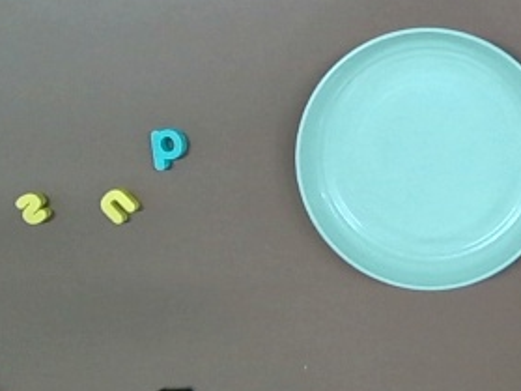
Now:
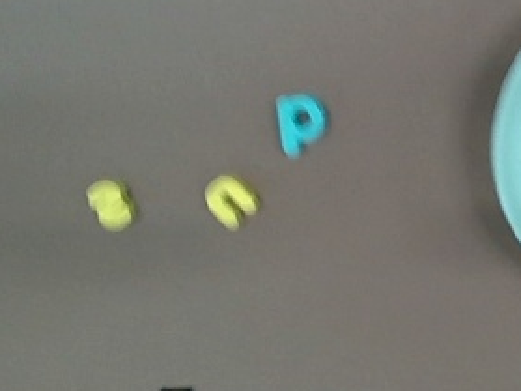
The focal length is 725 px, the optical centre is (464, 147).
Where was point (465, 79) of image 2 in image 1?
[282, 115]
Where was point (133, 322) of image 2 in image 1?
[47, 299]
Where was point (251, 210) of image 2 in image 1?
[132, 210]
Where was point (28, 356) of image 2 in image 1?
out of view
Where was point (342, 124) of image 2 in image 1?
[197, 148]
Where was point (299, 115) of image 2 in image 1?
[166, 142]
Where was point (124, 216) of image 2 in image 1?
[42, 219]
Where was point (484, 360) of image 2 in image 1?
[308, 329]
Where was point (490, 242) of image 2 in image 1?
[306, 235]
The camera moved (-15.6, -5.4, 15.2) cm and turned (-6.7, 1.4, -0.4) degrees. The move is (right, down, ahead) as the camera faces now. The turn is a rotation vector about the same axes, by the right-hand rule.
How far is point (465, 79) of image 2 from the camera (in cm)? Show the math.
Match in image 1: (282, 115)
Lens distortion: small
Corrected for the turn = (282, 115) rotated by (6.7, -1.4, 0.4) degrees = (261, 27)
Disparity in x = 261 - 465 = -204 px
Pixels from centre = 261 - 464 = -203 px
Depth = (focal length · move right - pixels from centre · move ahead) / disparity = (725 · (-15.6) - (-203) · 15.2) / (-204) = (-11310 - (-3085.6)) / (-204) = -8224.4 / (-204) = 40.3 cm
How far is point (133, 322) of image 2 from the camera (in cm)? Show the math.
Match in image 1: (47, 299)
Lens distortion: small
Corrected for the turn = (47, 299) rotated by (6.7, -1.4, 0.4) degrees = (30, 211)
Disparity in y = 211 - 322 = -111 px
Pixels from centre = 211 - 147 = 64 px
Depth = (focal length · move down - pixels from centre · move ahead) / disparity = (725 · (-5.4) - 64 · 15.2) / (-111) = (-3915 - 972.8) / (-111) = -4887.8 / (-111) = 44.0 cm
